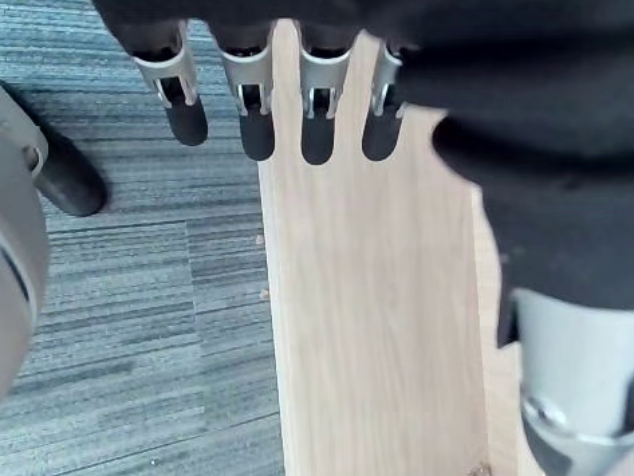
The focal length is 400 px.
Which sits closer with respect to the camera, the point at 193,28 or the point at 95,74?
the point at 95,74

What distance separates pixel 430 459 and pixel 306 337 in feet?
1.013

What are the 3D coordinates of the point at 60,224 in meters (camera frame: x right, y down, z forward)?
(-0.336, -0.018, 0.520)

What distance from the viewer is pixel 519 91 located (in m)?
0.045

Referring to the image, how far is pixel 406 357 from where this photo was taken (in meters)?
0.658

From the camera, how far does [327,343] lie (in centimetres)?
60.8

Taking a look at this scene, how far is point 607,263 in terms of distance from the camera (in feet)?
0.159

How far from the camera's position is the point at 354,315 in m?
0.621

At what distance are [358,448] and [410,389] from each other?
0.399ft

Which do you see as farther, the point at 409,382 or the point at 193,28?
the point at 409,382

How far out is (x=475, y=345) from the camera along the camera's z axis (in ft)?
2.330

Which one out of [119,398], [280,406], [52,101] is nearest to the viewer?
[52,101]

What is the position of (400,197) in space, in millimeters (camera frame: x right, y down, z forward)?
(130, -64, 641)

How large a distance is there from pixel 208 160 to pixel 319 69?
487mm

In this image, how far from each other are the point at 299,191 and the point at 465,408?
469 millimetres

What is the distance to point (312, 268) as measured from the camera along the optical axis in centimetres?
59.5

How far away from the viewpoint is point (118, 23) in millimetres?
76

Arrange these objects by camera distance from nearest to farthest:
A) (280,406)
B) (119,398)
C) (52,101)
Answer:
(52,101) < (119,398) < (280,406)

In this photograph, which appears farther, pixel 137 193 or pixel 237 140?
pixel 237 140

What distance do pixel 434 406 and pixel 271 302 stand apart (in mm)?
323

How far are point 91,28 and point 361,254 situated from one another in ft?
1.581

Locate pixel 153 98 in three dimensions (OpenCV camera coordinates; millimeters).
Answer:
(-229, -196, 557)

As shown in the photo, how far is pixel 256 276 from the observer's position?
63.1cm
